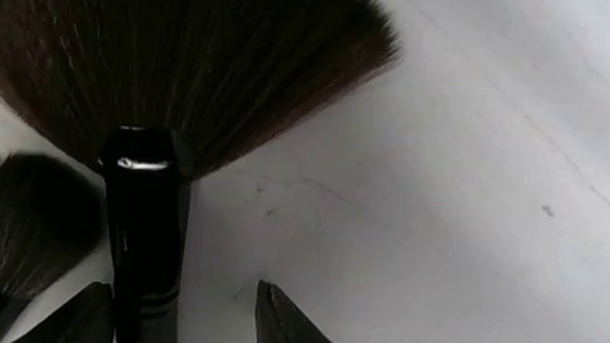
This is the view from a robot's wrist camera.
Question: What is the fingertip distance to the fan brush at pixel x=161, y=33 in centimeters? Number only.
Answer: 6.1

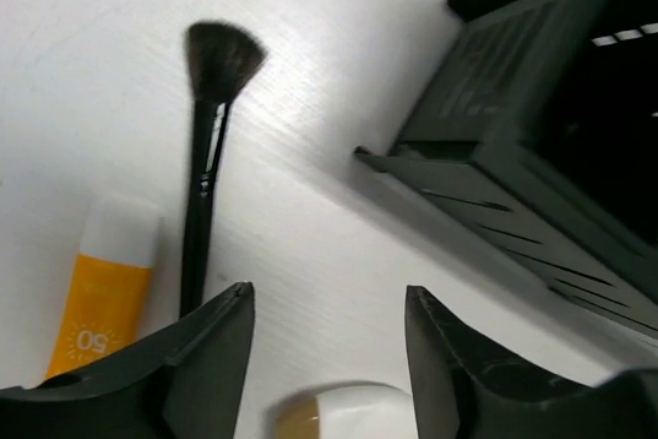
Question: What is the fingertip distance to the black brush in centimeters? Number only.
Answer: 15.6

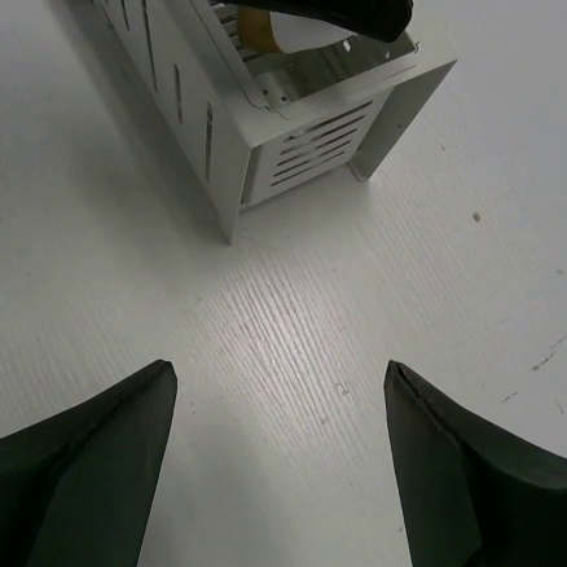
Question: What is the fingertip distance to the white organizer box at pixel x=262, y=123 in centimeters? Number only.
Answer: 10.8

